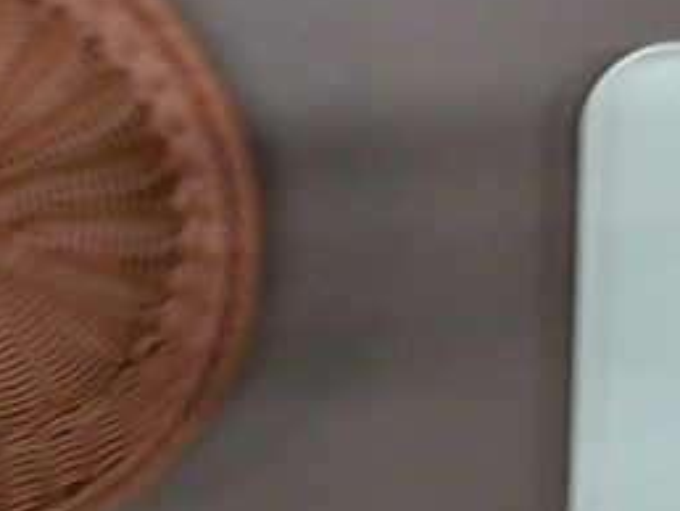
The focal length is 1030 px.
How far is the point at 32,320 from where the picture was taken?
0.464 metres

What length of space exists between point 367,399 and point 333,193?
104mm

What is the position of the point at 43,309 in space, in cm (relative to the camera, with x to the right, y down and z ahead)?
(-13.7, 2.5, 46.3)

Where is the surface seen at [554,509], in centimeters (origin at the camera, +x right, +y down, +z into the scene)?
(10.9, 13.0, 52.1)

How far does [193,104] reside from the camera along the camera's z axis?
396 millimetres

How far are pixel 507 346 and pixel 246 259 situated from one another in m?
0.147

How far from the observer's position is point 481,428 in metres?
0.505

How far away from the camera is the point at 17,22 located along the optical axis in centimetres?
42.6

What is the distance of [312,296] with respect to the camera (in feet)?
1.579

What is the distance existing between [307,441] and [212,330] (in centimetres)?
10.3

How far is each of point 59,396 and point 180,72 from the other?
0.173 meters

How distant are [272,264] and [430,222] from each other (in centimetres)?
7.5

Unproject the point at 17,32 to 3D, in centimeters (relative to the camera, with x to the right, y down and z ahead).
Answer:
(-13.6, -9.3, 42.8)

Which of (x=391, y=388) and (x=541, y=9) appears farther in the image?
(x=391, y=388)

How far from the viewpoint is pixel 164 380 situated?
0.451 m

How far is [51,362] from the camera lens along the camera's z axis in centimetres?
47.0

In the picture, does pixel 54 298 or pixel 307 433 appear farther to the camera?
pixel 307 433

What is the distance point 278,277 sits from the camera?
0.477 meters

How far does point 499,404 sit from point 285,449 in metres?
0.107

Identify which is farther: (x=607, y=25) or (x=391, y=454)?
(x=391, y=454)

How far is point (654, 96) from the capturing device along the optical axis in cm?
46.3
